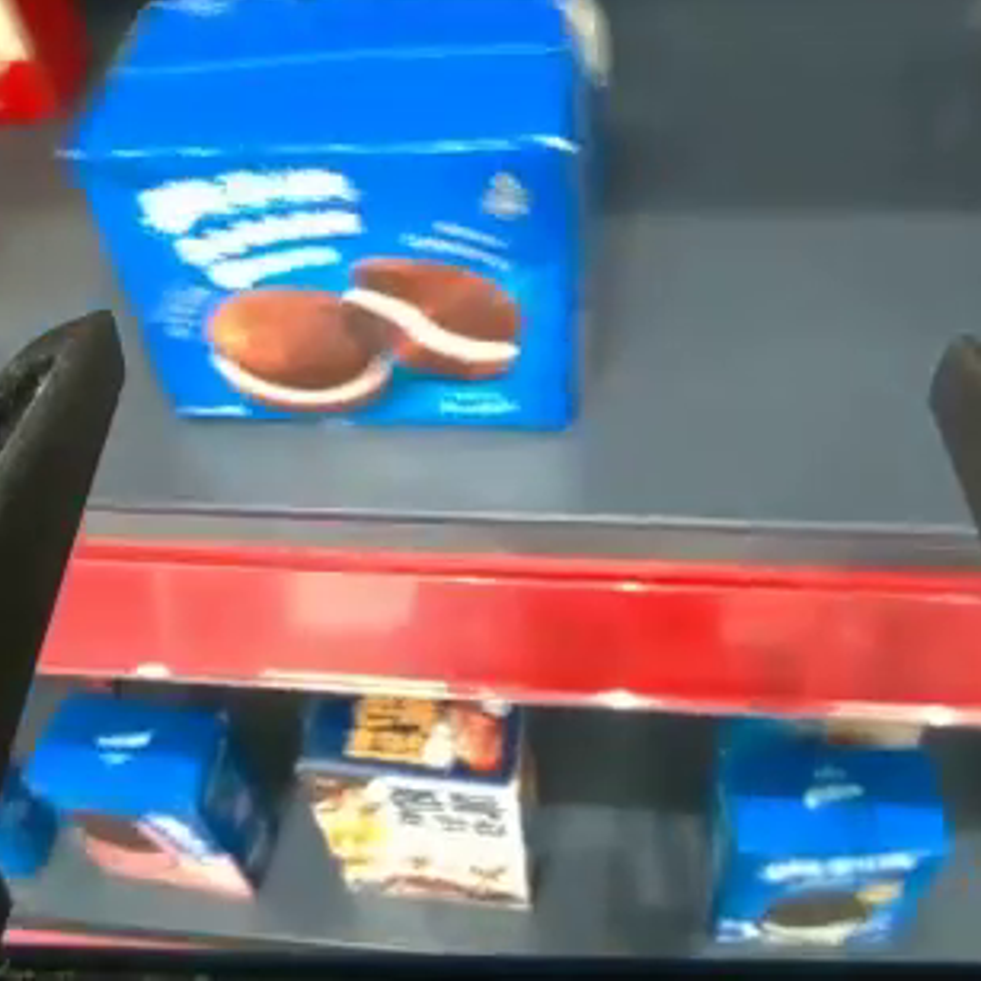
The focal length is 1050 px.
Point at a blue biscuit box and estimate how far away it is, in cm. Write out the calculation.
Location: (832, 851)
Opposite edges: (720, 830), (947, 839)
Apparent size = √((947 − 720)² + (839 − 830)²) = 227 px
Actual size ≈ 10.0 cm
Depth = focal length × actual size ÷ apparent size = 1050 × 10.0 ÷ 227 = 46.3 cm
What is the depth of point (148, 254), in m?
0.255
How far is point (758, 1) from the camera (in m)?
0.416
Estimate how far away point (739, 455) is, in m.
0.271
